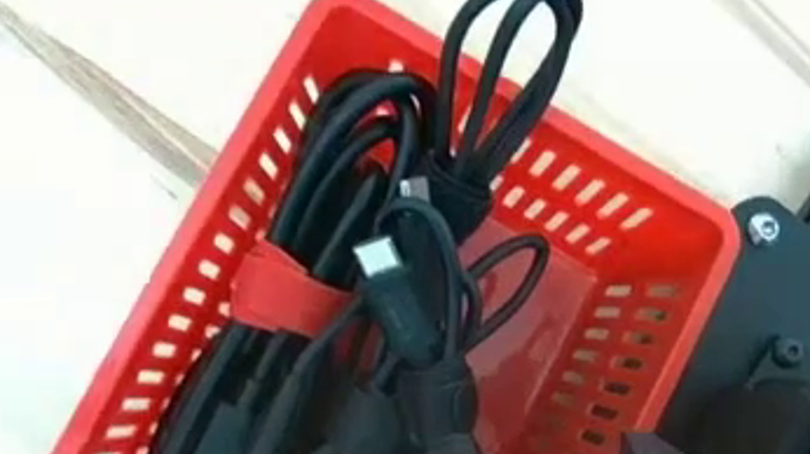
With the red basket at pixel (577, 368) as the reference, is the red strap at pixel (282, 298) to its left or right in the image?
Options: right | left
left
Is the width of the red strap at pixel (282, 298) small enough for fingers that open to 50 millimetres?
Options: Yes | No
Yes
